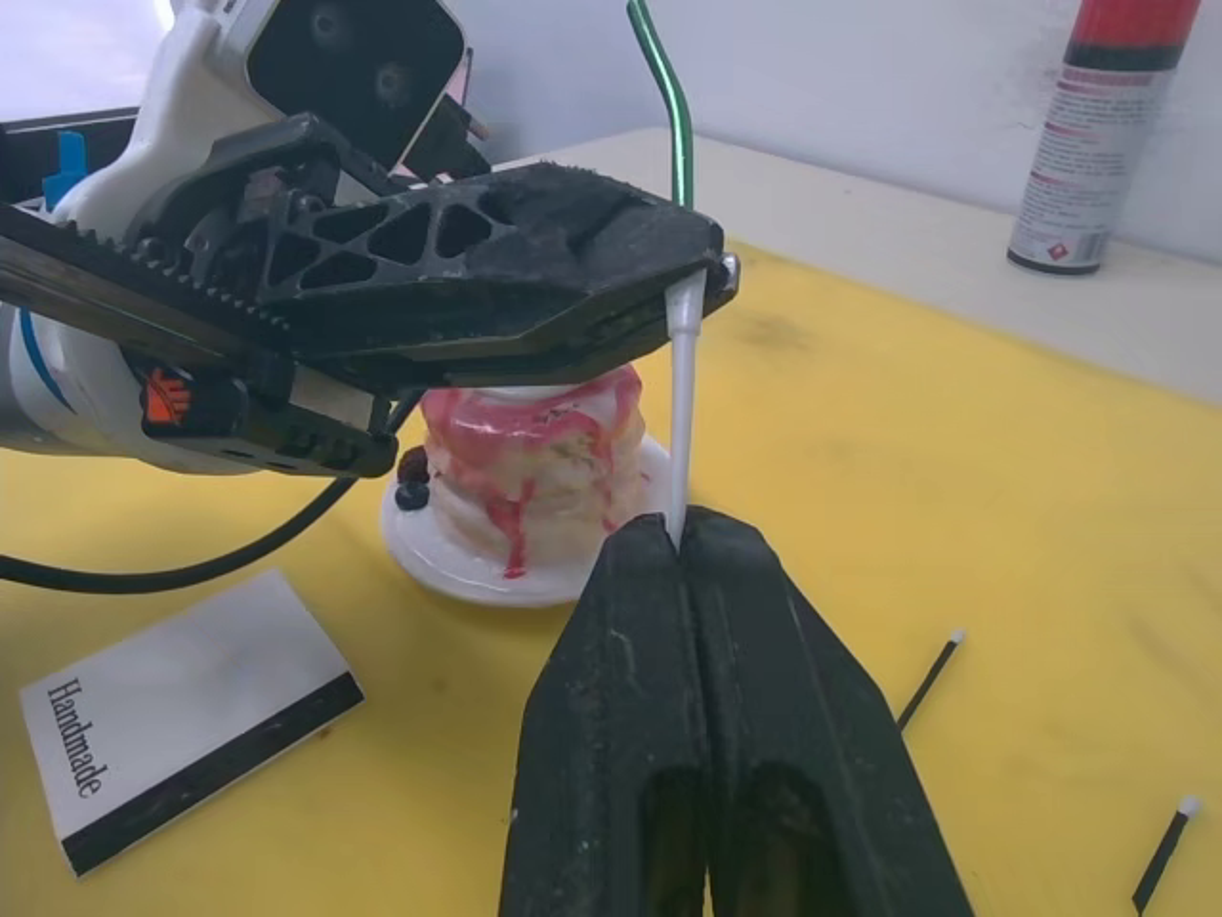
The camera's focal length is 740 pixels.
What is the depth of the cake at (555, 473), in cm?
25.7
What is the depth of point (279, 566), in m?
0.28
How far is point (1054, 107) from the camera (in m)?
0.50
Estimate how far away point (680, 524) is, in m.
0.09
